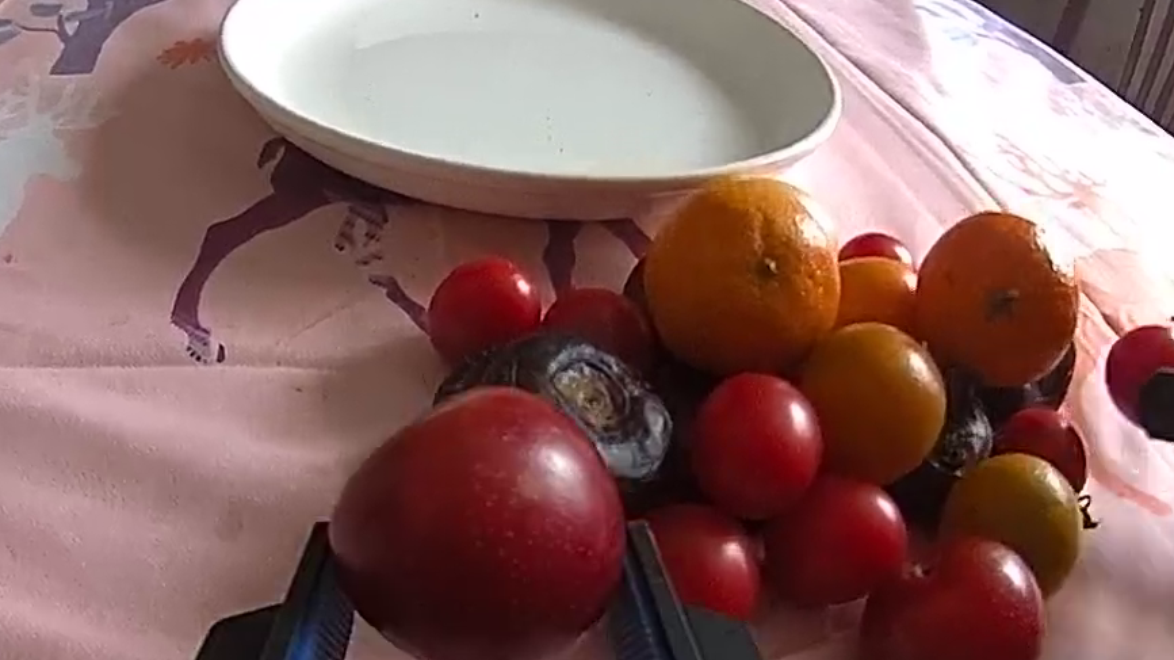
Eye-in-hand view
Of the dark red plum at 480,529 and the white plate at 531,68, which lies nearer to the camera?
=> the dark red plum
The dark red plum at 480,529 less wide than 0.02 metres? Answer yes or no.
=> no
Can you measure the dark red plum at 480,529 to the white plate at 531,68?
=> around 30.7 centimetres
